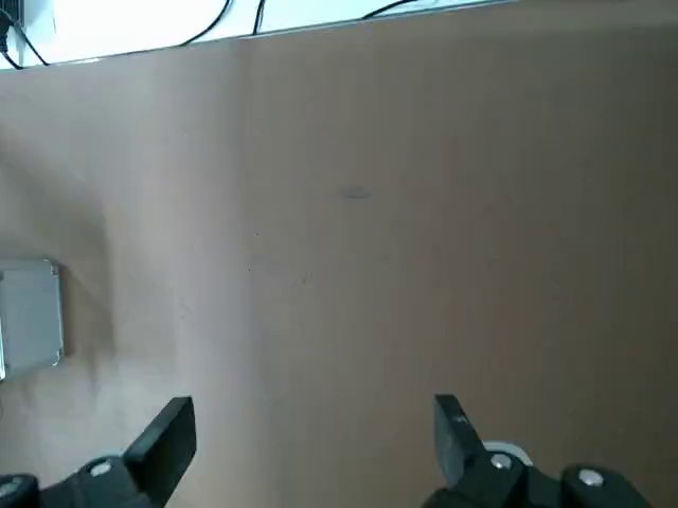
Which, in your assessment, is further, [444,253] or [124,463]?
[444,253]

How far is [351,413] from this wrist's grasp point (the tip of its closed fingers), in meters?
0.505

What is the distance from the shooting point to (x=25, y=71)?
63.7 cm

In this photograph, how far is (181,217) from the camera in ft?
2.069

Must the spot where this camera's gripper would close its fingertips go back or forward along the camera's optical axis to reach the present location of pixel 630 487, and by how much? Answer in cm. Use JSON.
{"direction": "back", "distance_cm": 6.9}

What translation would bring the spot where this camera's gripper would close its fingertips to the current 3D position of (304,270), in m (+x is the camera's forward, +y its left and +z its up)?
(0.470, 0.046, 0.032)

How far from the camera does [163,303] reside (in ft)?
2.075

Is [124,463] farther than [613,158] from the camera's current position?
No

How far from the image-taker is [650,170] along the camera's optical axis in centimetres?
60.8

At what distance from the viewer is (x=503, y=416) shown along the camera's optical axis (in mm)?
618

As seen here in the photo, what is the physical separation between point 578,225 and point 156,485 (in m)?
0.655

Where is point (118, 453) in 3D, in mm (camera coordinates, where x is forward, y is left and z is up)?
(637, 348, -310)

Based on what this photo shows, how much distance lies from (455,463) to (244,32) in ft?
2.212

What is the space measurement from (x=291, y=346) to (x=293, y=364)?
0.028 meters

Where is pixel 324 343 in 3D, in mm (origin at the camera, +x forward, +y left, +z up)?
(625, 24, -134)

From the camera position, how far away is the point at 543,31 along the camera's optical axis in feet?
2.001

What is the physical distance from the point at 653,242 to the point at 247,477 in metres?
0.712

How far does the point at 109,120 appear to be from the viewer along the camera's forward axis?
0.633 metres

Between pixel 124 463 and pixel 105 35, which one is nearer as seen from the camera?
pixel 124 463

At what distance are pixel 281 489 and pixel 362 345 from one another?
10.13 inches

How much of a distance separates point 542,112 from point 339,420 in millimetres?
559

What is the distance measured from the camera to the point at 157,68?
0.629m

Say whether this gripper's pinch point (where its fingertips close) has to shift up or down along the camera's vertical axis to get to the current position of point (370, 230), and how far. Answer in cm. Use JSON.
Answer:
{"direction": "up", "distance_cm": 9.3}

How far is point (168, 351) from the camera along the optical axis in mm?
633

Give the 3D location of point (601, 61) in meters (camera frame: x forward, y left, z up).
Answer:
(0.608, -0.390, 0.290)
